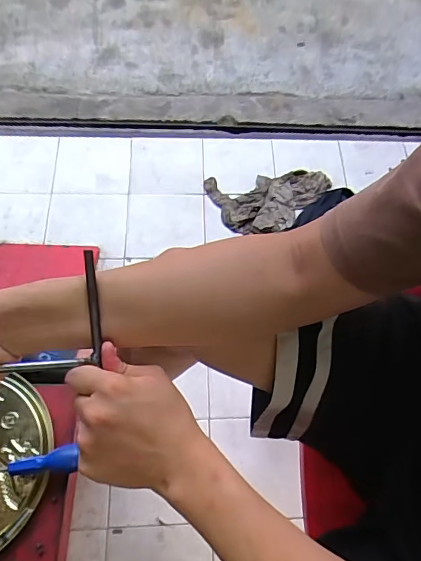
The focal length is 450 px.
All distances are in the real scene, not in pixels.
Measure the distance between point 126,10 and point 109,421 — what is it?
1.848 meters

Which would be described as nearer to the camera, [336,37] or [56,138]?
[56,138]

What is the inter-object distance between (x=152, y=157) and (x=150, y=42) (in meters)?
0.641

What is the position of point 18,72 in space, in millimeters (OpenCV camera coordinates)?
(-614, -666, 1520)

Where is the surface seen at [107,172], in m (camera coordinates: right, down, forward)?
(-0.276, -0.289, 1.249)

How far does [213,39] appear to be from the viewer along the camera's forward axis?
65.54 inches

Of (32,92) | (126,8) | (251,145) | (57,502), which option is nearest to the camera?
(57,502)

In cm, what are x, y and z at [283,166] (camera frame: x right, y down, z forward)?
(20.4, -31.4, 126.2)

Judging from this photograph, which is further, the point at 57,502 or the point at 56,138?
the point at 56,138

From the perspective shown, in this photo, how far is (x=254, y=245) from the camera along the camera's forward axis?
0.384 m

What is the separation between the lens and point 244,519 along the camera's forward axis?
0.313 metres

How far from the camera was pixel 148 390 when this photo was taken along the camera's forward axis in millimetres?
345

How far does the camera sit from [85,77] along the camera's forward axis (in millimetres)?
1555

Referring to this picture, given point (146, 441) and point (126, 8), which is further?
point (126, 8)

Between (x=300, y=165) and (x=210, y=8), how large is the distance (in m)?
0.932

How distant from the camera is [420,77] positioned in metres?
1.553

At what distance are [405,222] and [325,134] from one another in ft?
3.768

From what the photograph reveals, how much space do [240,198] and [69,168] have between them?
480mm

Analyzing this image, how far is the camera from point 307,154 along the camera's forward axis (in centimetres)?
127.5

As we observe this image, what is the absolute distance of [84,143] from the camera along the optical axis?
4.297ft

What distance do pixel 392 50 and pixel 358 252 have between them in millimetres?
1588

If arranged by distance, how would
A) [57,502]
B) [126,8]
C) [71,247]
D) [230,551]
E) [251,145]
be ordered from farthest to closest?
[126,8], [251,145], [71,247], [57,502], [230,551]

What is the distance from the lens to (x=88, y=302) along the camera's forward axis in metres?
0.366
